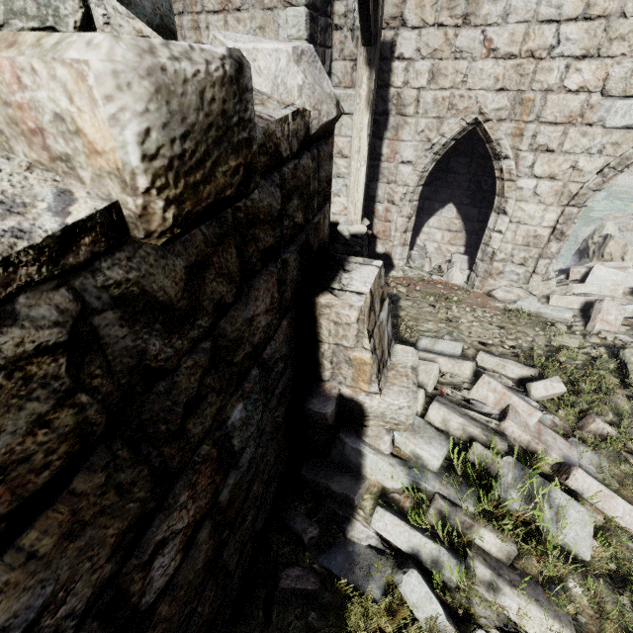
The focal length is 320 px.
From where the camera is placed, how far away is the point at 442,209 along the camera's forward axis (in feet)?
31.3

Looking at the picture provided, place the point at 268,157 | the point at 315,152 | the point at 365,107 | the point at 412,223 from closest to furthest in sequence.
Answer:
1. the point at 268,157
2. the point at 315,152
3. the point at 365,107
4. the point at 412,223

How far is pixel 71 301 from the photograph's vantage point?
717 mm

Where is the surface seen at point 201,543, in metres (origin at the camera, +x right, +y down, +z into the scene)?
(-0.58, 1.14, 1.59)

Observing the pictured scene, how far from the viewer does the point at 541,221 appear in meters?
5.95

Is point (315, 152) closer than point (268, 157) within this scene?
No

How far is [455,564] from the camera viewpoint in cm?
228

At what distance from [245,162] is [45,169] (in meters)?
0.58

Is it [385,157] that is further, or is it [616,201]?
[616,201]

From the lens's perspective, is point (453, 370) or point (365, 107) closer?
point (453, 370)

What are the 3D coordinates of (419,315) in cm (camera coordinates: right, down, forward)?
(179, -3, 548)

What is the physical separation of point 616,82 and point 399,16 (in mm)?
3464

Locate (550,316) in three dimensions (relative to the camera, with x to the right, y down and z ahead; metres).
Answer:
(4.20, 0.01, 5.69)

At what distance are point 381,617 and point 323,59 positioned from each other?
7697 millimetres

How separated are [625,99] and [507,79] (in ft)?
5.46

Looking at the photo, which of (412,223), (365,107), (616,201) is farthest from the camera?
(616,201)

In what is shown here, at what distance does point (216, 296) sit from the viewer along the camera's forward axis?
1.28 meters

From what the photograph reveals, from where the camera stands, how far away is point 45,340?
26.7 inches

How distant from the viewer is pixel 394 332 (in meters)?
4.87

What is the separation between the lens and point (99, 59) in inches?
24.5

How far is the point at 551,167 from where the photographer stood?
548 cm

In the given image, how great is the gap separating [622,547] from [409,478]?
1.67 metres

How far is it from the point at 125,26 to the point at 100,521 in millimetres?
2365
